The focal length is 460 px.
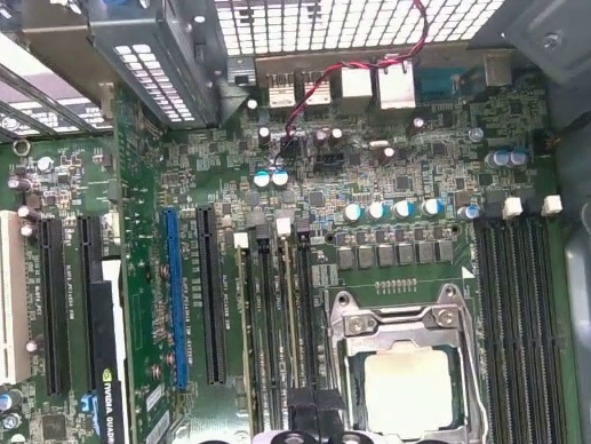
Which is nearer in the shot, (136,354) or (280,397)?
(136,354)

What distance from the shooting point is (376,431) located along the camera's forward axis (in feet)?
0.74

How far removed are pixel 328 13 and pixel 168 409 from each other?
7.14 inches

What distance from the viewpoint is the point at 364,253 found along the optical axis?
231 millimetres

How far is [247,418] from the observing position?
0.23m

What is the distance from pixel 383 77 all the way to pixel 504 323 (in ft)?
0.46

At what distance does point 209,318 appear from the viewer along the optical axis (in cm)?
22.9

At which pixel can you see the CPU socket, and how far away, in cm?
(406, 382), 22.7 cm

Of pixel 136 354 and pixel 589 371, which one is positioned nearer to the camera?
pixel 136 354

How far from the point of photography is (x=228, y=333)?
0.765ft

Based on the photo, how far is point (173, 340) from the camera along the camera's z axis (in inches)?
8.54

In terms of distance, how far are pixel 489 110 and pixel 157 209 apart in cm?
18.1

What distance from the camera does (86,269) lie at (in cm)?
23.1

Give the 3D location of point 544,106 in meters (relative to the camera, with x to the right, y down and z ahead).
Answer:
(0.135, -0.062, 0.248)

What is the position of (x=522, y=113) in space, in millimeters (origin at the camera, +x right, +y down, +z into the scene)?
(123, -58, 247)

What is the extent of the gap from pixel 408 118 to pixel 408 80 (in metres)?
0.03

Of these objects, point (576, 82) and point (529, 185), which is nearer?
point (576, 82)

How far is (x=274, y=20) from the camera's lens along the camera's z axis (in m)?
0.18
